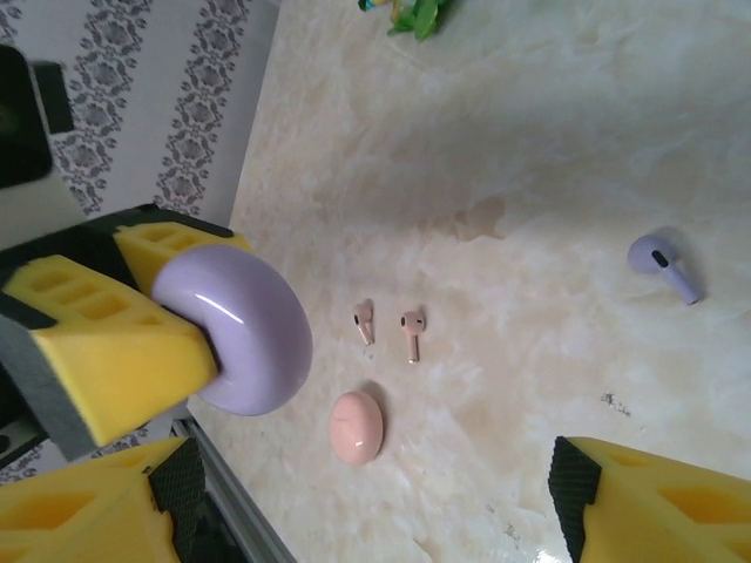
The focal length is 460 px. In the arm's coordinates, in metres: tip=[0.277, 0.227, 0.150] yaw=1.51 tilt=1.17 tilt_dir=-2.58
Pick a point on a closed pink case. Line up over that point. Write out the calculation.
Closed pink case: at (357, 426)
Spot straight below the gripper: (681, 465)
Offset right in the picture ~ -0.181 m
Offset up in the picture ~ 0.029 m
Picture right, in the arm's axes = (cos(yaw), sin(yaw)) = (cos(1.51), sin(1.51)) = (0.061, 0.998)
Picture up, in the arm's axes = (-sin(yaw), cos(yaw)) = (-0.998, 0.061)
Move = offset right * picture right + offset up * picture up = -0.181 * (0.061, 0.998) + 0.029 * (-0.998, 0.061) = (-0.040, -0.179) m
Target = tip + move = (0.277, 0.227) + (-0.040, -0.179) = (0.237, 0.048) m
Length of the move = sqrt((-0.040)**2 + (-0.179)**2) = 0.183 m
Lined up already (within 0.02 m)? 0.183 >= 0.02, so no
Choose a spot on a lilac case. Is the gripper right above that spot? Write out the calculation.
Lilac case: at (230, 330)
Spot straight below the gripper: (681, 465)
Offset right in the picture ~ -0.024 m
Offset up in the picture ~ 0.030 m
Picture right, in the arm's axes = (cos(yaw), sin(yaw)) = (cos(1.51), sin(1.51)) = (0.061, 0.998)
Picture up, in the arm's axes = (-sin(yaw), cos(yaw)) = (-0.998, 0.061)
Move = offset right * picture right + offset up * picture up = -0.024 * (0.061, 0.998) + 0.030 * (-0.998, 0.061) = (-0.031, -0.022) m
Target = tip + move = (0.277, 0.227) + (-0.031, -0.022) = (0.246, 0.205) m
Length of the move = sqrt((-0.031)**2 + (-0.022)**2) = 0.038 m
Lined up (within 0.02 m)? 0.038 >= 0.02, so no
